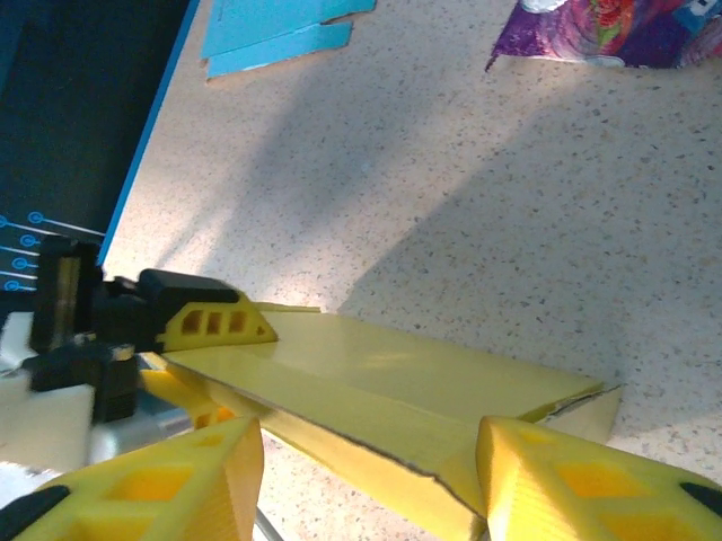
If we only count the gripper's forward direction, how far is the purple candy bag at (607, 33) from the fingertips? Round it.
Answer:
20 centimeters
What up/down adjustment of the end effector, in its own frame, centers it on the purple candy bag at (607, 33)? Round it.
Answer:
up 8 centimeters
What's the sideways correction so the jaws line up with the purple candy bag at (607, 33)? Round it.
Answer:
right 13 centimeters
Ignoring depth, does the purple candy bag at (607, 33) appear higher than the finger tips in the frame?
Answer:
yes
